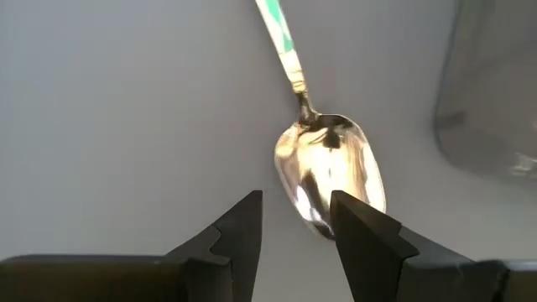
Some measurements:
The off-center distance of the spoon from the gripper centerline is 1.2 cm right.
In the pointing direction, the distance still to close between the jaws and the spoon is 0.9 cm.
In the wrist view, the vertical jog that puts the tool tip in line with the spoon is 1.3 cm up.
